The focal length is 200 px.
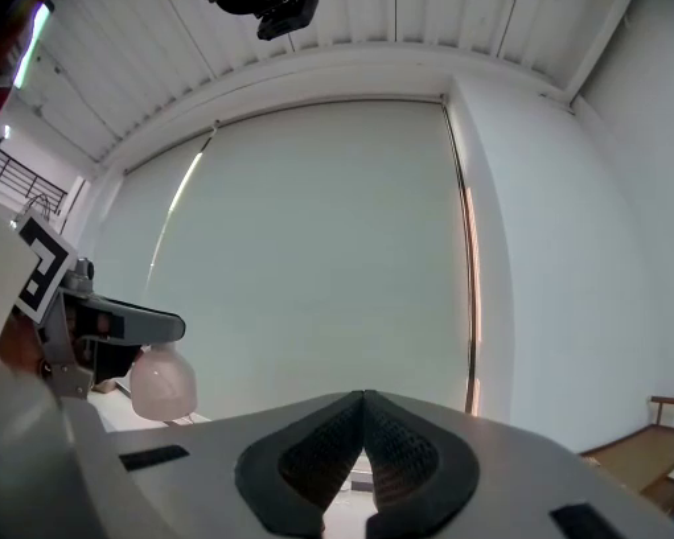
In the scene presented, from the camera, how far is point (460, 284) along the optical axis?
68.3 cm

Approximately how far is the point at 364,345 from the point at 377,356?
62mm

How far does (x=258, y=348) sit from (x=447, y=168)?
1208mm

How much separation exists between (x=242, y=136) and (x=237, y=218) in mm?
762

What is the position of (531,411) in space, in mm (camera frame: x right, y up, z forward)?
(542, -391, 315)

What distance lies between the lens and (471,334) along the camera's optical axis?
2.028 feet

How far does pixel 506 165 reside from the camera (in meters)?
0.57

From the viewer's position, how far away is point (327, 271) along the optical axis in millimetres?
804

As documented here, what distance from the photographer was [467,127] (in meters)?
0.77

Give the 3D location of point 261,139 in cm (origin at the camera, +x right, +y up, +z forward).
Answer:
(-51.8, 87.1, 120.5)

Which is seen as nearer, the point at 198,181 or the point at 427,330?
the point at 427,330

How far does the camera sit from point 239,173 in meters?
1.12

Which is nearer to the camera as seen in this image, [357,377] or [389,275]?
[357,377]

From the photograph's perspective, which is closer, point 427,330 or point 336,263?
point 427,330

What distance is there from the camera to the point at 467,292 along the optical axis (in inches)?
26.32

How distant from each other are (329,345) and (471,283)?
0.60 meters

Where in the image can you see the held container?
(160,383)

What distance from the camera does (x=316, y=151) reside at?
1.05m
